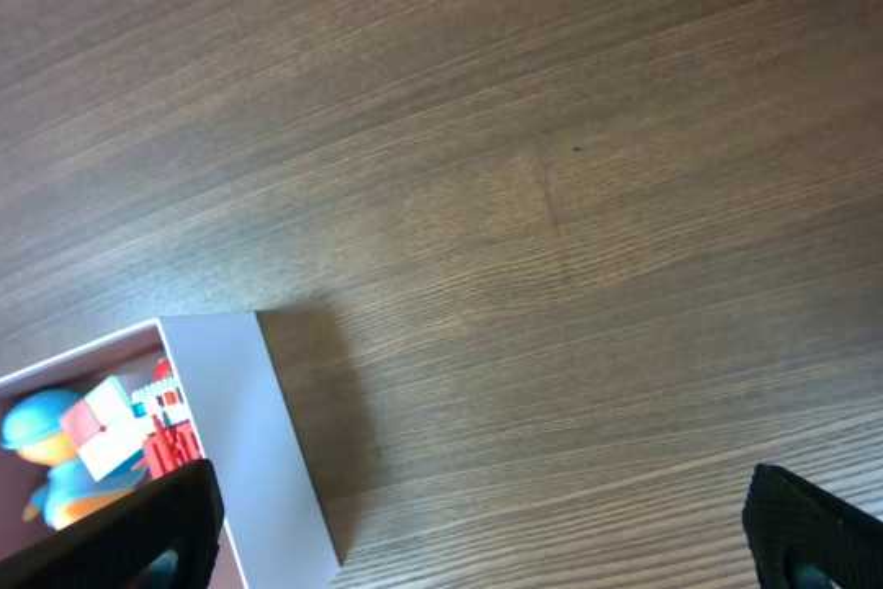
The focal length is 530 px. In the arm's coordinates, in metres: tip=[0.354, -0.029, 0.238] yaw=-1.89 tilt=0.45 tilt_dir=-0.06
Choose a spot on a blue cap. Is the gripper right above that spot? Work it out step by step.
Blue cap: pixel (31, 418)
Spot straight below the gripper: (537, 350)
Error right in the image: about -0.328 m
Error up in the image: about -0.045 m
Image right, in the arm's axes = (cos(yaw), sin(yaw)) = (cos(-1.89), sin(-1.89)) = (-0.314, -0.949)
Image up, in the arm's axes = (-sin(yaw), cos(yaw)) = (0.949, -0.314)
Move = error right * image right + error up * image up = -0.328 * (-0.314, -0.949) + (-0.045) * (0.949, -0.314) = (0.060, 0.325) m
New position = tip + move = (0.354, -0.029) + (0.060, 0.325) = (0.414, 0.296) m
Length of the move = sqrt(0.060^2 + 0.325^2) = 0.330 m
Lined up (within 0.02 m)? 0.330 >= 0.02, so no
